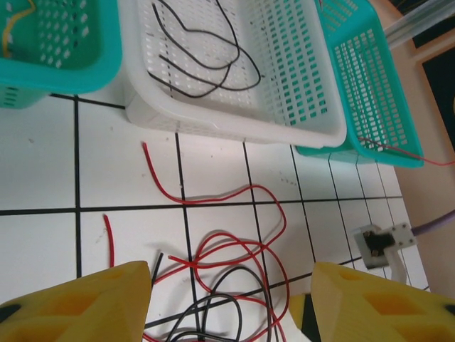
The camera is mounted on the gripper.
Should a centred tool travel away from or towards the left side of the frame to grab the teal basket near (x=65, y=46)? towards
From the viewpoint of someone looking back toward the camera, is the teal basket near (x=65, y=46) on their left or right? right
